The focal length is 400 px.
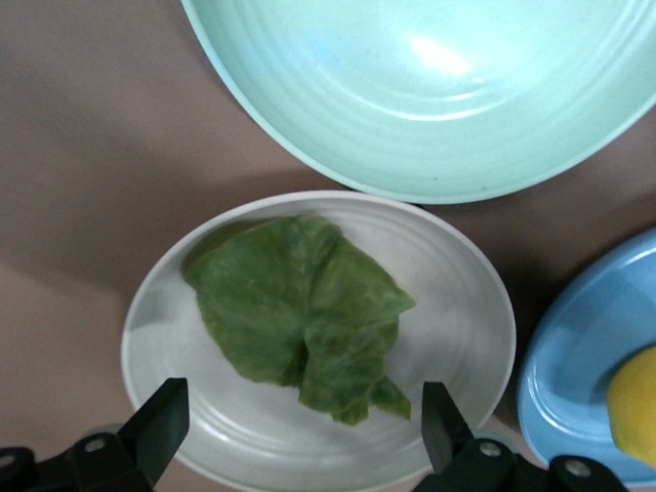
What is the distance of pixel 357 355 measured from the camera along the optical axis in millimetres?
200

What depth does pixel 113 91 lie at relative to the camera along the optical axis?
0.16 meters

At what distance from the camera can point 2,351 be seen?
8.35 inches

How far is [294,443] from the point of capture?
0.25m

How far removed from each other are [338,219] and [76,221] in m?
0.12

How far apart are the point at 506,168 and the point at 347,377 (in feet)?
0.41

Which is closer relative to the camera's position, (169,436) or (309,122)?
(169,436)

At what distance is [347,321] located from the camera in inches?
7.49

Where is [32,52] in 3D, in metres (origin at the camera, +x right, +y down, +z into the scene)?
(-0.117, -0.077, 0.154)

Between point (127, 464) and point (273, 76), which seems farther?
point (273, 76)

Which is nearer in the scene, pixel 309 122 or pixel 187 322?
pixel 309 122

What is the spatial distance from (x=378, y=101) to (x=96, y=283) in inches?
6.40

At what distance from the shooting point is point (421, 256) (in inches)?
7.71

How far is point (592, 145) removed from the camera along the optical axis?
0.523 ft

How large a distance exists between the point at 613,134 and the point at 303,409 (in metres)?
0.21

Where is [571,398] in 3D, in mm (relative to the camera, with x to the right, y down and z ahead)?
(151, 93, 247)

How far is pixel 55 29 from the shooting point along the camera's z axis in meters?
0.15

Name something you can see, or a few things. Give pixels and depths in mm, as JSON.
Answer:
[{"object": "dark green lettuce", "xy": [296, 313], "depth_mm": 187}, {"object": "beige plate", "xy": [462, 306], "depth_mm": 208}]
